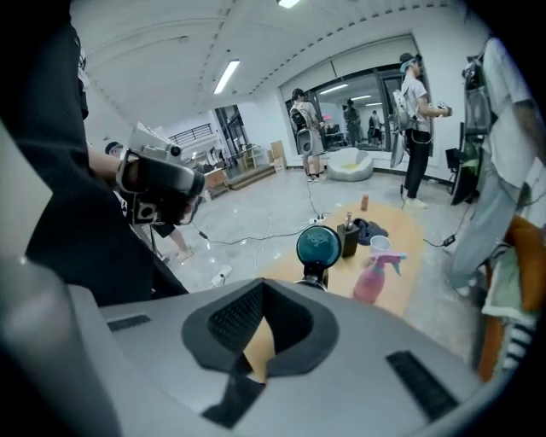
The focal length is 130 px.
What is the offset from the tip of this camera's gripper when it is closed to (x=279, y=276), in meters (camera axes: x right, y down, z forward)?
(0.046, 0.183, 0.374)

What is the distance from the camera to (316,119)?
1894 mm

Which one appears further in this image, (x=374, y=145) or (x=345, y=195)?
(x=374, y=145)

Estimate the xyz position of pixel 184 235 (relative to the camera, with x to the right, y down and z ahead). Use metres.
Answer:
(-1.536, 0.324, 2.081)

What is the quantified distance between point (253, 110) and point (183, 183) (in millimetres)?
4611

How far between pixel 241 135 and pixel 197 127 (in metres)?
1.907

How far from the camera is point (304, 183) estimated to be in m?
2.490

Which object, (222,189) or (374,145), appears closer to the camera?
(374,145)

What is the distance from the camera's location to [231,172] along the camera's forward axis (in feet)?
14.194

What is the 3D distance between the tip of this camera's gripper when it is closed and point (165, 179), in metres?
0.137

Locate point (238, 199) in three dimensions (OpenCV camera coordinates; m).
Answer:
(-0.684, -0.398, 2.782)

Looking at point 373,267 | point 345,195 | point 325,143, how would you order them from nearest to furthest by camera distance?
point 373,267
point 345,195
point 325,143

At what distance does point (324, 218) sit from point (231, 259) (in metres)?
1.136

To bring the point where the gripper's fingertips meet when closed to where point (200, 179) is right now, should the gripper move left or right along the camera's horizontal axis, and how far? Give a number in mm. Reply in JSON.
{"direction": "left", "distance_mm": 69}

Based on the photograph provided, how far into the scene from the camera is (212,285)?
1.058 metres

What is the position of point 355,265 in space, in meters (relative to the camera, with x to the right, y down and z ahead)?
(0.320, 0.178, 0.412)

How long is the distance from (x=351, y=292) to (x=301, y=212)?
1.380 metres

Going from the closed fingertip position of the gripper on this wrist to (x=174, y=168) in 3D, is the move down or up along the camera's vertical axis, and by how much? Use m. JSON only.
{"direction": "up", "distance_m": 0.104}

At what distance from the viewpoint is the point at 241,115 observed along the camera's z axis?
3762 millimetres

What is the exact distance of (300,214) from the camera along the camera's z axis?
1.626 m

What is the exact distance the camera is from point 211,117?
4103 mm

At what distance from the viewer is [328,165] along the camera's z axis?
2.273 m

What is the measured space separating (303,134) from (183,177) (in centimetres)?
242.5

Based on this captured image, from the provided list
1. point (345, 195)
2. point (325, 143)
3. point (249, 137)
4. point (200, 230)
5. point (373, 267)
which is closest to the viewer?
point (373, 267)

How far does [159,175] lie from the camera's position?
0.350ft

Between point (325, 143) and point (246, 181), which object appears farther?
point (246, 181)

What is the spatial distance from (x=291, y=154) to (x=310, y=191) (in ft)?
6.110
